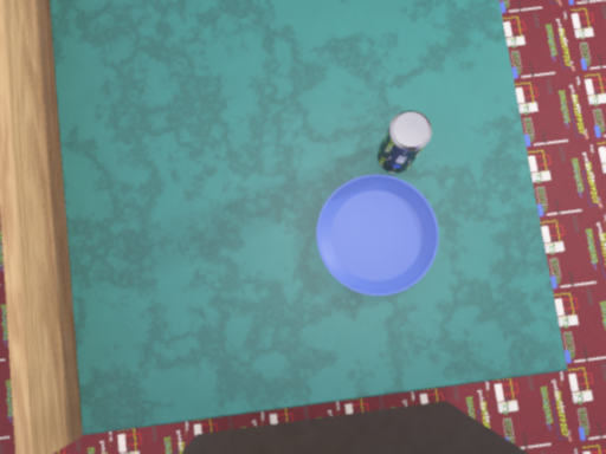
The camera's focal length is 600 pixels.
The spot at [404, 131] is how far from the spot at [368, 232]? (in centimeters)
Approximately 17.4 cm.

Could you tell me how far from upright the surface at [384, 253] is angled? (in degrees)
Approximately 90°.

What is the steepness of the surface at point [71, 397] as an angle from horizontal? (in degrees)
Approximately 90°.

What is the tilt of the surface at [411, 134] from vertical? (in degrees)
Approximately 90°.

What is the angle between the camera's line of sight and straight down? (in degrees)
Approximately 8°.

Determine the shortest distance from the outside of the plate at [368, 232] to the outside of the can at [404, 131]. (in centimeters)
Approximately 0.7 cm.

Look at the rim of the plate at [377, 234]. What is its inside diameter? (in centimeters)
Approximately 16.8 cm.

